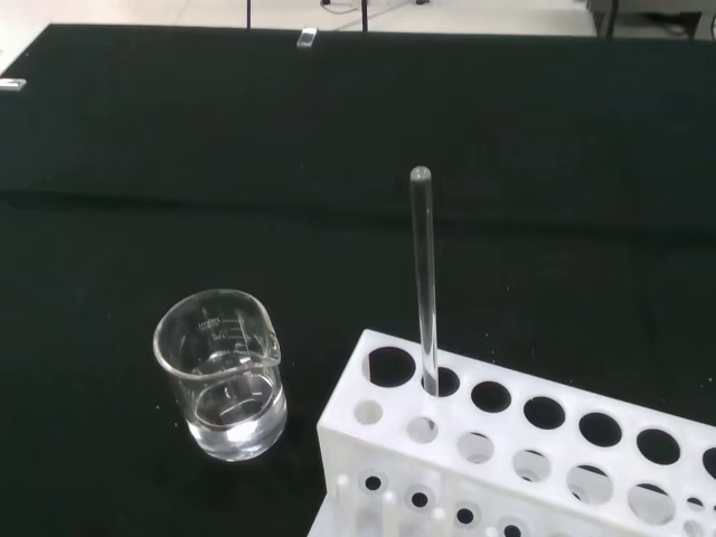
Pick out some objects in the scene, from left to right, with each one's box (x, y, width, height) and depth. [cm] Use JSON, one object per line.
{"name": "metal clip", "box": [0, 78, 27, 14], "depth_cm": 79.3}
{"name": "glass beaker", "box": [153, 290, 133, 171], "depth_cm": 45.5}
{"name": "metal clip", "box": [296, 28, 22, 22], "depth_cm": 83.8}
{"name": "white test tube rack", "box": [309, 331, 407, 206], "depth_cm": 34.5}
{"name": "glass stirring rod", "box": [411, 167, 28, 229], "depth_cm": 25.0}

